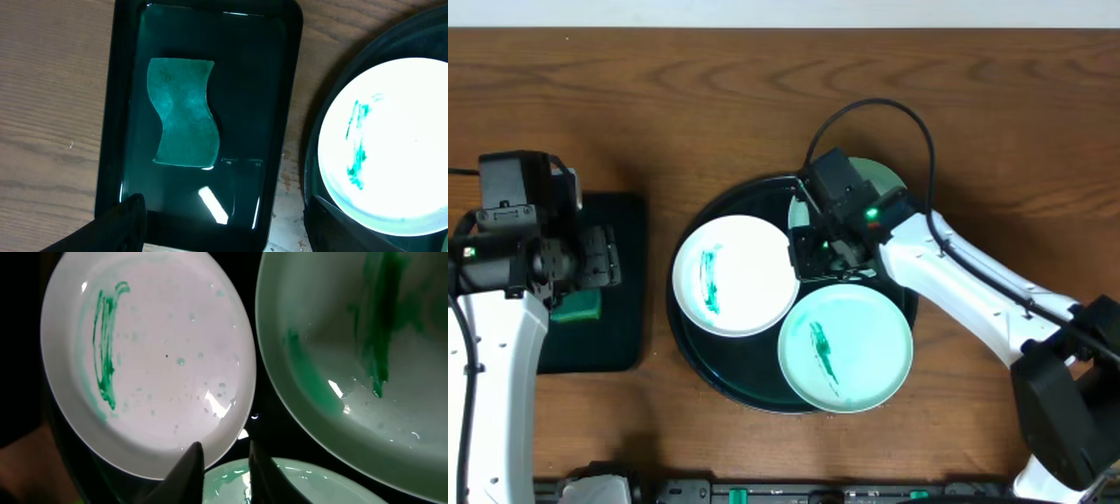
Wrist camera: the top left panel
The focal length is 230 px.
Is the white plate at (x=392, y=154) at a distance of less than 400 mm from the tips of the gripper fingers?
Yep

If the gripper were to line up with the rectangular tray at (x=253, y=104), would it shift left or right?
Right

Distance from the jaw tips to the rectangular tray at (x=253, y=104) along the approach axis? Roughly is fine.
18 cm

